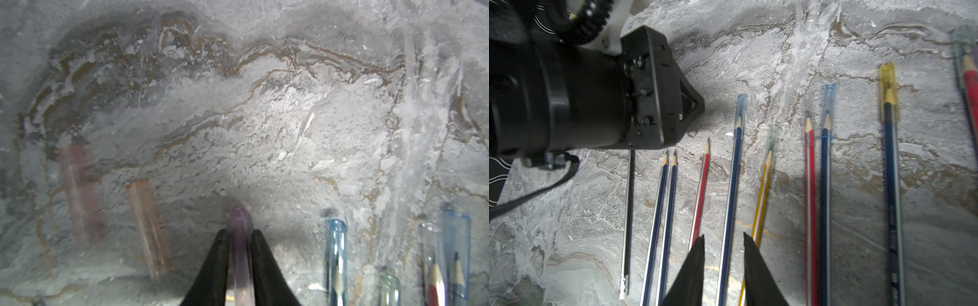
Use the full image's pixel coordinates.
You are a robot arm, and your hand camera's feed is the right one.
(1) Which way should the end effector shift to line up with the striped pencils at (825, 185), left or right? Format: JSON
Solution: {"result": "right"}
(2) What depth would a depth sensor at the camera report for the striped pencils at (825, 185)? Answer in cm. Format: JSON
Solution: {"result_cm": 13.5}
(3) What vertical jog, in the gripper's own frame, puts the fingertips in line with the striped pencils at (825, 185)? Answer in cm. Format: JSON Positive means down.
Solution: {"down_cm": -0.4}
